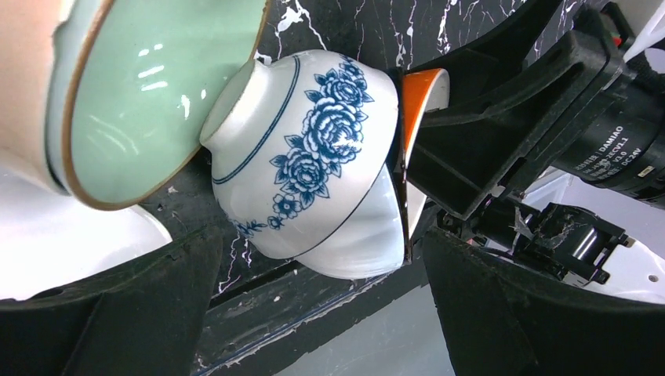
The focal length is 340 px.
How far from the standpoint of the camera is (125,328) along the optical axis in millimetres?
79

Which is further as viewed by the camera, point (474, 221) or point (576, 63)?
point (474, 221)

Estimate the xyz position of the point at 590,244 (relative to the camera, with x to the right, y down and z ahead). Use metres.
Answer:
(0.277, 0.056, 0.352)

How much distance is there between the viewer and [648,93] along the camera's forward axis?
0.163 meters

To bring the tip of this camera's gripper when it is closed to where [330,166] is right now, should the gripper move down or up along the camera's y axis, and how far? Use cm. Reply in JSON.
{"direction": "up", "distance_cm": 2.8}

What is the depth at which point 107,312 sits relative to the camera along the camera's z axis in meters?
0.072

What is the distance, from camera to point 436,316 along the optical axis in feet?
1.731

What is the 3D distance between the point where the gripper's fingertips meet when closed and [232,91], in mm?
77

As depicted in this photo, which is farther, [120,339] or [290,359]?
[290,359]

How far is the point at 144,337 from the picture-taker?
0.087 metres

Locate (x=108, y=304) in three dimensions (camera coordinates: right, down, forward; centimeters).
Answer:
(-4.7, 2.5, 7.3)

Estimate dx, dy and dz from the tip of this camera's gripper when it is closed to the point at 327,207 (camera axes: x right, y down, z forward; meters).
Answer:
(0.003, -0.011, -0.002)

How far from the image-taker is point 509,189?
191 mm

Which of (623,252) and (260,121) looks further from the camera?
(623,252)

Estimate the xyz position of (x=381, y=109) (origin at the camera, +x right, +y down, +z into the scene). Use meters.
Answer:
(0.024, -0.037, 0.151)

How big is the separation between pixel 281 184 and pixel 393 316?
14.12 inches

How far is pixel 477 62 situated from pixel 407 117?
90 mm

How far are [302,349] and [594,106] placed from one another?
1.075 feet

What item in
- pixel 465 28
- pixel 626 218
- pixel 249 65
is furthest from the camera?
pixel 626 218

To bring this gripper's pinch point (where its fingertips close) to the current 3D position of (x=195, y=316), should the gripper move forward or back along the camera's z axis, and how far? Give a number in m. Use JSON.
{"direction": "back", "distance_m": 0.028}

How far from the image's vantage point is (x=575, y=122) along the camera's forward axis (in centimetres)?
14.8

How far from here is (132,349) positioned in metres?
0.082

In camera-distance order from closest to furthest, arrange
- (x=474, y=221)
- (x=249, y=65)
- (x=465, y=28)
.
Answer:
(x=249, y=65), (x=465, y=28), (x=474, y=221)

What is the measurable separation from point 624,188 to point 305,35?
0.682 feet

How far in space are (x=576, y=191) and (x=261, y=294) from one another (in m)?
0.635

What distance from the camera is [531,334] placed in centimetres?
7.1

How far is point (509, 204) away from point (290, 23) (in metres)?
0.357
